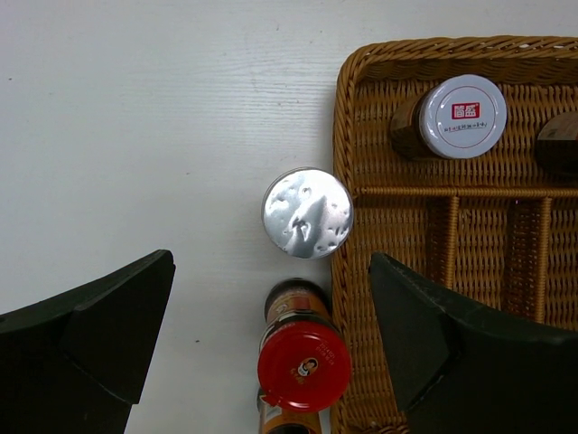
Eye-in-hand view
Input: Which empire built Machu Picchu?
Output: The Inca Empire built Machu Picchu.
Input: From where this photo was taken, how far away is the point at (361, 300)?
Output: 14.7 in
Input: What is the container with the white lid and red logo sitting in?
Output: It is in a compartment of the woven basket.
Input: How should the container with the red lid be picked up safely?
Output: Grip its sides firmly and keep it upright.
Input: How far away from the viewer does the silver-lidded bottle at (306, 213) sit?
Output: 8.6 in
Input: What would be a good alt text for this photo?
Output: A black gripper seen from above a white surface with several lidded containers and a divided wicker basket.
